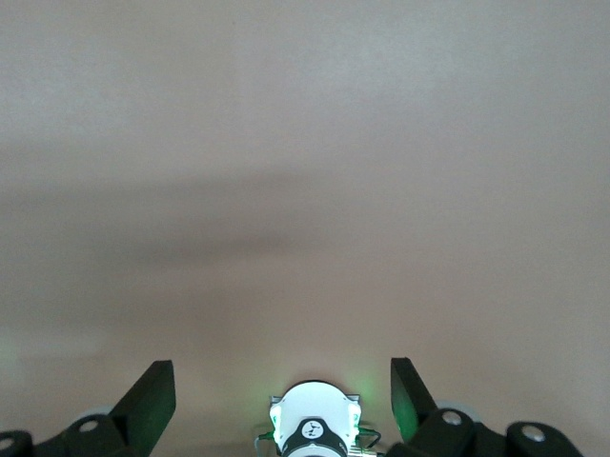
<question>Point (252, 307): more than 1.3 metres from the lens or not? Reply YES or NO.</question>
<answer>NO</answer>
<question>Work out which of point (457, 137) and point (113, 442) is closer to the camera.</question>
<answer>Point (113, 442)</answer>
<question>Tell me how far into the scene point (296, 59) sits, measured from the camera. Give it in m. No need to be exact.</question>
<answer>0.58 metres</answer>
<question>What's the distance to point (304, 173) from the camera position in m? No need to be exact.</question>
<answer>0.63 metres</answer>
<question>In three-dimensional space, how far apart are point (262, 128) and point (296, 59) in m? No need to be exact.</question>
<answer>0.12 metres</answer>
